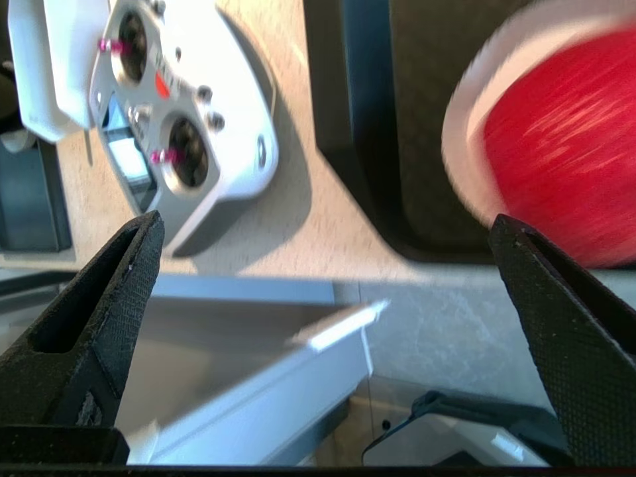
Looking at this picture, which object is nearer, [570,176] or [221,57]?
[570,176]

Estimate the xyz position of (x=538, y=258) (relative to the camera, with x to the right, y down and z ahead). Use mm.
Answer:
(51, 5, 101)

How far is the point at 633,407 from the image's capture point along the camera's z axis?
7.2cm

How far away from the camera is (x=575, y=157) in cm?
13.6

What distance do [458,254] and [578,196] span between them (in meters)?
0.095

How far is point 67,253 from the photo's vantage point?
20.20 inches

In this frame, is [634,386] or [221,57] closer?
[634,386]

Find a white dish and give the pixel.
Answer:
[461, 142]

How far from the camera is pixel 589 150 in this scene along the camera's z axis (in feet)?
0.439

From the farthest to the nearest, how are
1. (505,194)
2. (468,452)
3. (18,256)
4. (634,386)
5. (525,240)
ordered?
(468,452)
(18,256)
(505,194)
(525,240)
(634,386)

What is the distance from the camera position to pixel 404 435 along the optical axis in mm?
1023

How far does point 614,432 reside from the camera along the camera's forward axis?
0.248 feet

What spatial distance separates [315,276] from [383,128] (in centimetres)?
11.7

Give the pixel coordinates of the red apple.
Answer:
(597, 140)

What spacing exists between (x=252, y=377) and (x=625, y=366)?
187 millimetres

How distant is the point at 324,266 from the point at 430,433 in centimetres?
84.2

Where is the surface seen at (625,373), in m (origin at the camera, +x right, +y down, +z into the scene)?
(0.051, 0.023, 0.073)

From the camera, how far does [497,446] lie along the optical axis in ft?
2.920

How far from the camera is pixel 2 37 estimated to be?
1.584 feet
